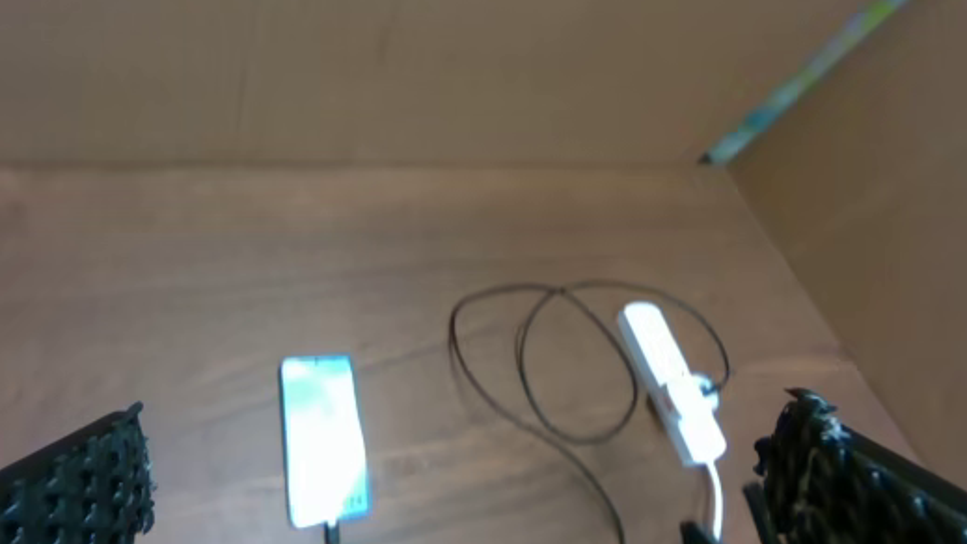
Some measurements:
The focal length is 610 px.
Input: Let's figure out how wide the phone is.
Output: 3.0 in or so.
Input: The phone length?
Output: Looks like 6.3 in.
